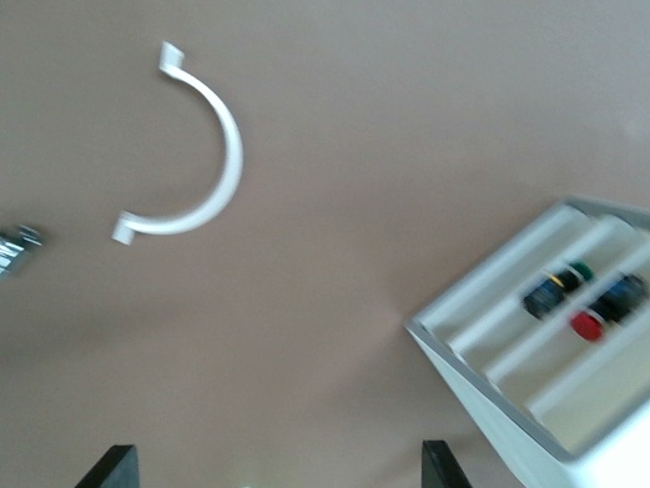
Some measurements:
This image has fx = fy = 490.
The z-distance from the camera to the spot at (x=584, y=278) is 54.8 cm.
The straight-line distance between the spot at (x=162, y=0) and the spot at (x=575, y=293) is 52.6 cm.
Checking the spot at (x=162, y=0) against the spot at (x=575, y=293), the farther from the camera turns out to be the spot at (x=575, y=293).
The range from the camera to the spot at (x=474, y=100) is 57.9 cm.
From the viewpoint of this photo, the spot at (x=399, y=388) is 67.1 cm away.
Looking through the camera, the spot at (x=327, y=453) is about 66.5 cm away.
The camera is separated from the spot at (x=151, y=273) by 52.1 cm.
Taking depth into account, the spot at (x=327, y=453) and the spot at (x=584, y=278) are 40.3 cm apart.
